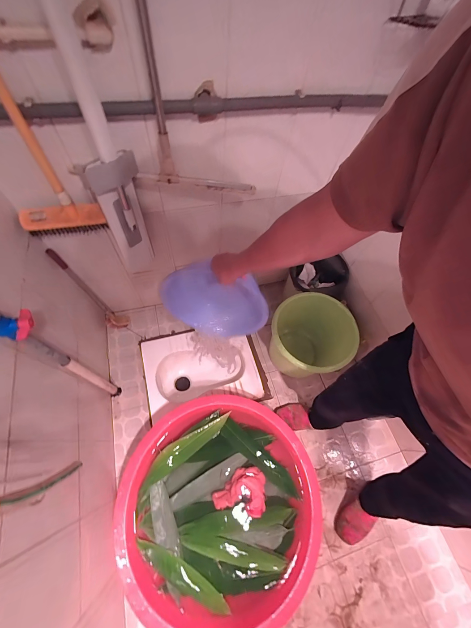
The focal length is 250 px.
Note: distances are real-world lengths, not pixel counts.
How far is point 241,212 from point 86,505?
1.056 meters

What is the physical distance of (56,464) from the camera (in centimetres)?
62.4

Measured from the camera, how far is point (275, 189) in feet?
2.821

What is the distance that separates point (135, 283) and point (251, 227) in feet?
1.808

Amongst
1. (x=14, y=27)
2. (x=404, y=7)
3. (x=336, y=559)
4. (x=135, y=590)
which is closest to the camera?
(x=14, y=27)

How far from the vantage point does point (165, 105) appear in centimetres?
55.4

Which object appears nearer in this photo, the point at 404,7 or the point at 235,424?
the point at 404,7

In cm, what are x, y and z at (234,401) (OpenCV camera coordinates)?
(-0.4, 35.1, 99.8)

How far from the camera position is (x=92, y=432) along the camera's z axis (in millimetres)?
844

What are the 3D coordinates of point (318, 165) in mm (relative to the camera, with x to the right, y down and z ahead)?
(275, -490, 818)

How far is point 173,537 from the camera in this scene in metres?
0.833

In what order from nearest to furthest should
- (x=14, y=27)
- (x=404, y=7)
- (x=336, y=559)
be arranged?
(x=14, y=27)
(x=404, y=7)
(x=336, y=559)

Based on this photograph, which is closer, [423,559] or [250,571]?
[250,571]

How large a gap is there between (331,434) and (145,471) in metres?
0.810

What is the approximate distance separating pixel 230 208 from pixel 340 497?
1214mm

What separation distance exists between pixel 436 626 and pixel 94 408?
1.427 metres

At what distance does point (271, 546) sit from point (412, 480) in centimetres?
54.8

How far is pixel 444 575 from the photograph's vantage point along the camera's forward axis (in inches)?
36.44

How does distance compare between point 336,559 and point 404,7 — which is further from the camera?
point 336,559

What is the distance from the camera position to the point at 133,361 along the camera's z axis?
3.848 ft

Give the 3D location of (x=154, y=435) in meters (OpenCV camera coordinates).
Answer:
(-0.298, 0.449, 0.918)

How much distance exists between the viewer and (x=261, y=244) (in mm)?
450

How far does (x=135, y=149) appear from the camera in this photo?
616mm
